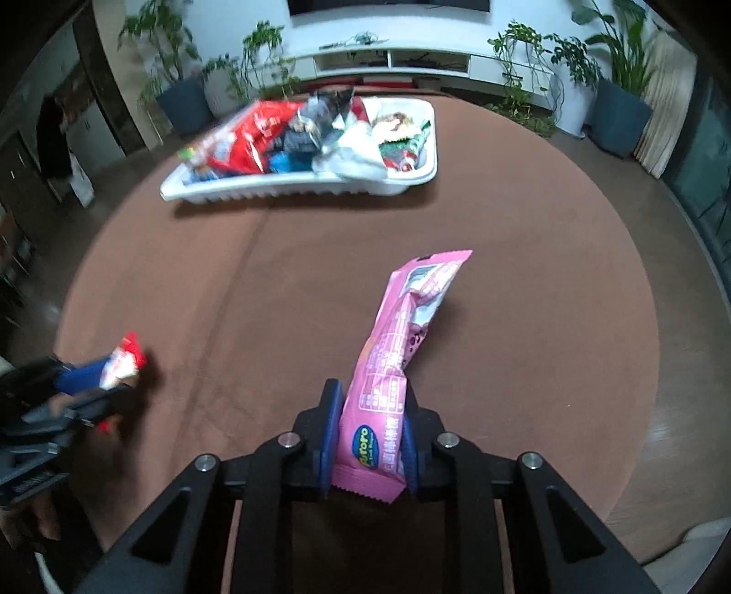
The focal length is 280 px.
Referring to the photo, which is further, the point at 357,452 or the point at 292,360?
the point at 292,360

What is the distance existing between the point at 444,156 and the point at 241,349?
0.256 meters

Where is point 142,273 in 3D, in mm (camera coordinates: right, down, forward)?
(-234, -45, 221)

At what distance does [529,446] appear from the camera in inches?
4.75

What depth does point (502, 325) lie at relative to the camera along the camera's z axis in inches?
6.12

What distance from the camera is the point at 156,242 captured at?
242mm

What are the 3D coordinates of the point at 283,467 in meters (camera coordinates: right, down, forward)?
(-0.022, 0.040, 0.065)

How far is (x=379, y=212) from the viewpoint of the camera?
0.691 feet

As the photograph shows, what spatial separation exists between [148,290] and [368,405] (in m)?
0.245

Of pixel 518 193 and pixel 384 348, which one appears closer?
pixel 384 348

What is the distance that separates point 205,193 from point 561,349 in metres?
0.324

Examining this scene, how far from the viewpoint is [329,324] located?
0.556ft

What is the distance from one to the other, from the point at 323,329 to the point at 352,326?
0.060ft

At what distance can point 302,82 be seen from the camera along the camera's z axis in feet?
4.725

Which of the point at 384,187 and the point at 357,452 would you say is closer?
the point at 357,452

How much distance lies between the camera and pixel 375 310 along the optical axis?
0.558ft

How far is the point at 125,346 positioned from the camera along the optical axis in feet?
0.466

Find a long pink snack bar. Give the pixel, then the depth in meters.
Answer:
(392, 360), 0.098 meters
